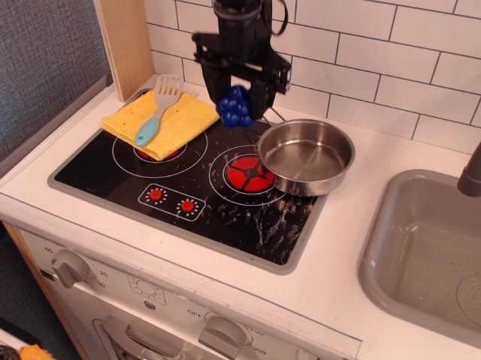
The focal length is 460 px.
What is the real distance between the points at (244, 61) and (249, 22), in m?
0.036
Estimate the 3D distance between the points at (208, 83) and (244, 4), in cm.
10.4
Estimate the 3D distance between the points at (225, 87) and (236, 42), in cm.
7.8
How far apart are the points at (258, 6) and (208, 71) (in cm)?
8.5
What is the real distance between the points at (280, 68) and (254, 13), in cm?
5.2
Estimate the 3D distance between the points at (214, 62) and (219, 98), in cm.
4.3
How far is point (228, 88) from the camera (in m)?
0.474
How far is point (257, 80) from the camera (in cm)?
41.1
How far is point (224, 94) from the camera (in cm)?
47.1
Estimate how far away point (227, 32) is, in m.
0.392
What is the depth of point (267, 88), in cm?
41.4
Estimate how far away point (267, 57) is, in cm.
40.7
